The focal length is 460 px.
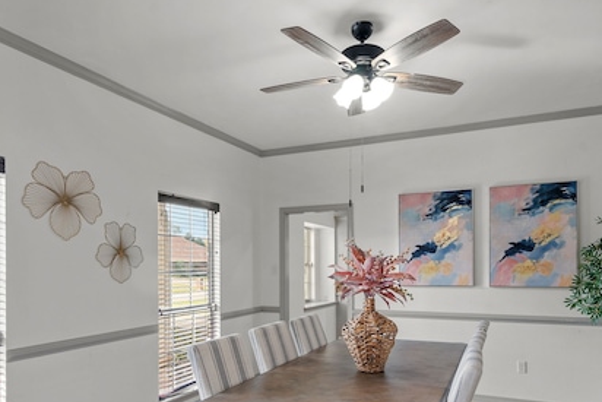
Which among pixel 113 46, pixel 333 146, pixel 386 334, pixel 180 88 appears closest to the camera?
pixel 386 334

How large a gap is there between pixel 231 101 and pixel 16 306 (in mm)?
2176

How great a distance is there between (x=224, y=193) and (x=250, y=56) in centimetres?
196

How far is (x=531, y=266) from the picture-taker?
158 inches

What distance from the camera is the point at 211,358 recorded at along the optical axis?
2.30 meters

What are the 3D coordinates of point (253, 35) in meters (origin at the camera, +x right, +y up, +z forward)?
(-0.27, 0.97, 2.84)

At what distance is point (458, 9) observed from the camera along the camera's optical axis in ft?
8.24

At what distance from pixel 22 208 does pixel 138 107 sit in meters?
1.29

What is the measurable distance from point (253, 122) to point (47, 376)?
2.70m

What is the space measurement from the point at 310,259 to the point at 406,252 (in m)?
2.62

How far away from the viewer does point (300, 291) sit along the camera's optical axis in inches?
229

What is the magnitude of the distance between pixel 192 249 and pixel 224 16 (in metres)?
2.32

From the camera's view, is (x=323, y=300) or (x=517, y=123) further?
(x=323, y=300)

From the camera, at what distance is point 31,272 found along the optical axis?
2848 millimetres

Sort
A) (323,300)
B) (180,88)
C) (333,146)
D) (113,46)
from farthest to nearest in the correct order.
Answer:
1. (323,300)
2. (333,146)
3. (180,88)
4. (113,46)

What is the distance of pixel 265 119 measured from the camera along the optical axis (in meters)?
4.37

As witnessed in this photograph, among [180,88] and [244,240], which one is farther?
[244,240]

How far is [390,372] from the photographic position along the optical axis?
8.20 feet

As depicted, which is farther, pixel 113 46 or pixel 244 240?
pixel 244 240

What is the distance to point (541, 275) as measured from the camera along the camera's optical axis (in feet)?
13.0

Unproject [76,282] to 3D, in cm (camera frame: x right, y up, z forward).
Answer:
(-151, -56, 313)

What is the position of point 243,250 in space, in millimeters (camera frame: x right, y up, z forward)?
(-629, -560, 5047)

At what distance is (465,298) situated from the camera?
427cm
